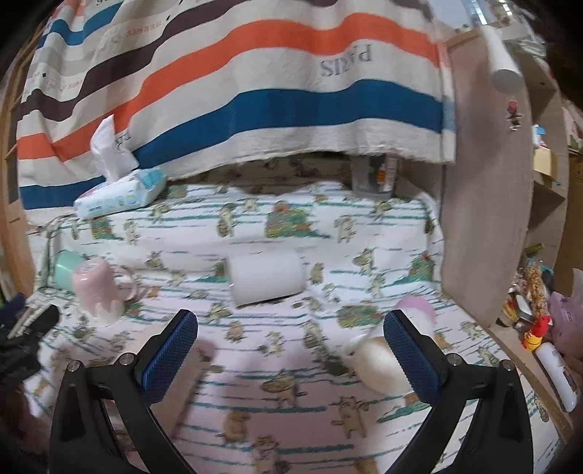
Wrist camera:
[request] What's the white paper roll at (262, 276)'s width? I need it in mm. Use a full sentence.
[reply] Side to side, the width of the white paper roll at (262, 276) is about 72 millimeters.
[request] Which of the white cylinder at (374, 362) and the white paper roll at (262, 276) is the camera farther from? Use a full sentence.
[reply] Depth comparison of the white cylinder at (374, 362) and the white paper roll at (262, 276): the farther is the white paper roll.
